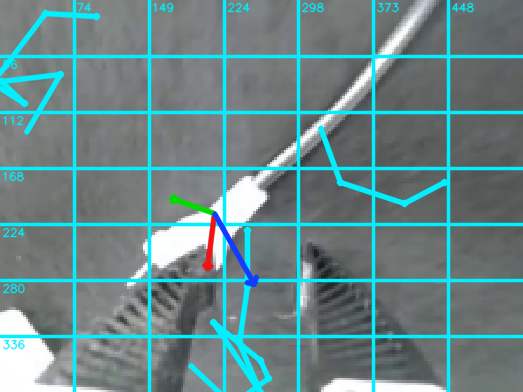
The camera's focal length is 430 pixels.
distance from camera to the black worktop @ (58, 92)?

130 millimeters

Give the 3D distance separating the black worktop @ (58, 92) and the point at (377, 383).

117 millimeters

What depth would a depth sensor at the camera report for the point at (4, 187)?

143 millimeters

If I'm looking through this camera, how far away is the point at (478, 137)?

127 millimeters

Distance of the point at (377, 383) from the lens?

78 millimeters

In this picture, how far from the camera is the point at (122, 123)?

133 millimeters

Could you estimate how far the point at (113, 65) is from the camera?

127 millimeters

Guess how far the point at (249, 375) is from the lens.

164 millimeters

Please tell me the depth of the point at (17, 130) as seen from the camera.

135 millimeters

